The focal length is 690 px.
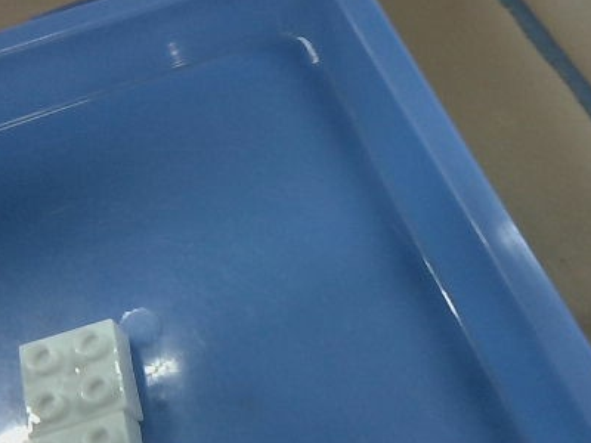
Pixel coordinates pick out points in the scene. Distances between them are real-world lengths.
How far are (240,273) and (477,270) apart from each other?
3.50 inches

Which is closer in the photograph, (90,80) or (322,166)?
(322,166)

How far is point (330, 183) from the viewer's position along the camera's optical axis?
0.918 ft

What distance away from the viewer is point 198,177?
0.939 feet

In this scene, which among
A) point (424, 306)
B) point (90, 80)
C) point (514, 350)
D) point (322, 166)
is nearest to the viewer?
point (514, 350)

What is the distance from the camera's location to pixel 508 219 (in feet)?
0.752

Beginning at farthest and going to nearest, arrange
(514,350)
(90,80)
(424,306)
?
(90,80) → (424,306) → (514,350)

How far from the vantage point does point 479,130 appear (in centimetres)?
28.9

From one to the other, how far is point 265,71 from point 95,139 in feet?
0.263

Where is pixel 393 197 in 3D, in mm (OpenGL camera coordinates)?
(39, 10, -273)

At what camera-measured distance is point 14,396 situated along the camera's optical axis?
0.247 m

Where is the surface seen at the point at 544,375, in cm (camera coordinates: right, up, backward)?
(7.7, -4.8, -21.0)

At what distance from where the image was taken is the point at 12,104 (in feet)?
0.995

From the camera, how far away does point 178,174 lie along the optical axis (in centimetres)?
28.8

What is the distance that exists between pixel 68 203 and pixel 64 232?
0.045 ft

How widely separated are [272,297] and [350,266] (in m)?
0.032

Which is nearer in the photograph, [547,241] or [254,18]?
[547,241]

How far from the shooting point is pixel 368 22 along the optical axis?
0.280 metres

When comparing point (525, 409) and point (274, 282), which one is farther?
point (274, 282)

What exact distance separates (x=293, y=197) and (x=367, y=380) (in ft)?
0.264

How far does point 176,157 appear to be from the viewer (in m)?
0.292

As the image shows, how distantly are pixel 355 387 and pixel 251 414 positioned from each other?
0.037 metres

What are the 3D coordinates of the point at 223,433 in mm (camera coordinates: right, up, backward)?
(-24, -72, -235)
